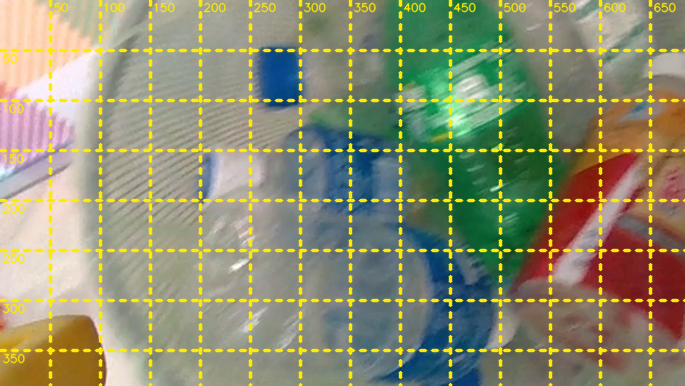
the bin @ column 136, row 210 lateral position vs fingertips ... left by 9.6 cm
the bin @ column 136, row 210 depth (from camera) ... 22.3 cm
